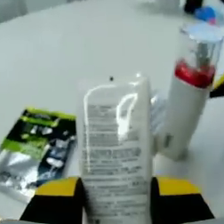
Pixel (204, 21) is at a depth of 74.4 centimeters.
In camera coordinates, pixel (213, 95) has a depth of 19.1 centimeters.
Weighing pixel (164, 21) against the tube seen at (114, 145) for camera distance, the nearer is the tube seen at (114, 145).
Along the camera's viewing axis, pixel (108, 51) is 48.0 centimeters out.
